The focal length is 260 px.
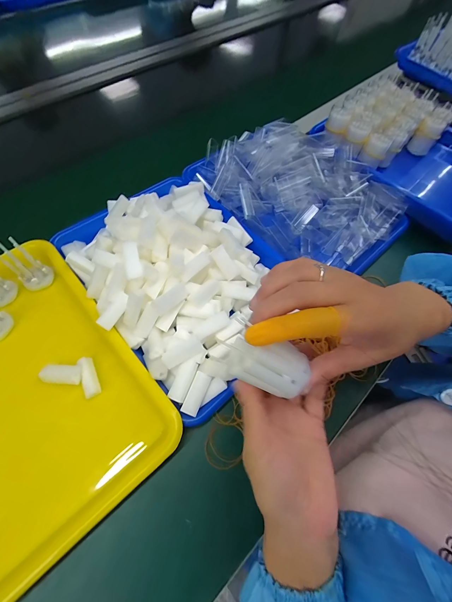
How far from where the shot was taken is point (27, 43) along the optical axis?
1.256 metres

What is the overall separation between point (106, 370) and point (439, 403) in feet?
1.153

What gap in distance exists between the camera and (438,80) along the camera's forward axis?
0.603 m

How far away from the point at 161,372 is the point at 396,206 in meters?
0.454

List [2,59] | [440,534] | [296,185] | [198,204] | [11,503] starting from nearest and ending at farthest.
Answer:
[440,534] → [11,503] → [198,204] → [296,185] → [2,59]

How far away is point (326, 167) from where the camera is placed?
1.471 feet

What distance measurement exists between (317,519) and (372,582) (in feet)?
0.154

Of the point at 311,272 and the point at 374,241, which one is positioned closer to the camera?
the point at 311,272

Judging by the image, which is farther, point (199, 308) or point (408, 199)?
point (408, 199)

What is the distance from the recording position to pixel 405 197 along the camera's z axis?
1.434 feet

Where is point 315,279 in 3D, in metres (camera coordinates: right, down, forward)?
(0.066, -0.016, 0.193)

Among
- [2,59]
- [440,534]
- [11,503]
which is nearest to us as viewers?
[440,534]

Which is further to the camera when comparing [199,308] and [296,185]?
[296,185]

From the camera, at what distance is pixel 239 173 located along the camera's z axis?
455mm

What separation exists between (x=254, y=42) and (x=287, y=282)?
6.692ft

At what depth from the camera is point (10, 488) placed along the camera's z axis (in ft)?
0.872

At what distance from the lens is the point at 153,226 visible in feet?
1.134

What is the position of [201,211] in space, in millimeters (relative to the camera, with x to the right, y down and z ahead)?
(-37, -138, 405)

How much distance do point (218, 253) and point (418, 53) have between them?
0.713 metres

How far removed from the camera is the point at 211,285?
1.112ft

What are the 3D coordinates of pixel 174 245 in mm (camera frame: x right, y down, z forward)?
(-65, -70, 334)

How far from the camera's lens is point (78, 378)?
0.296 m

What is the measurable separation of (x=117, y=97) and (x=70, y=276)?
7.927ft
